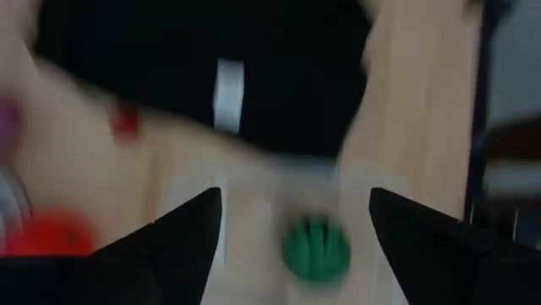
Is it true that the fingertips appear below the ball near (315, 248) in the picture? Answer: no
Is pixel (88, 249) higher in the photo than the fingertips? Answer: no
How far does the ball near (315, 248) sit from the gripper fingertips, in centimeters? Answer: 12.5 cm
